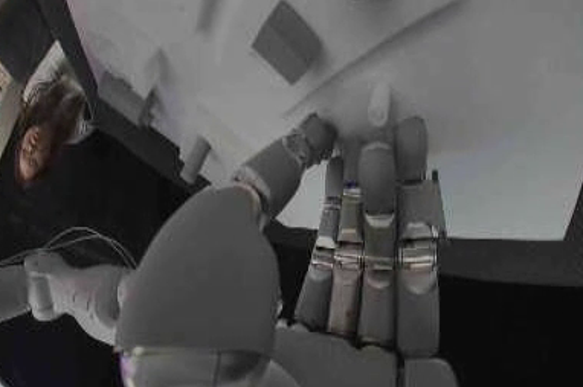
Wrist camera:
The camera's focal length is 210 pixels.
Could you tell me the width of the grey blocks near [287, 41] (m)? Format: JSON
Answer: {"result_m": 0.022}
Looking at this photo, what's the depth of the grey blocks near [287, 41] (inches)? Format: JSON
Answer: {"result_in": 2.5}
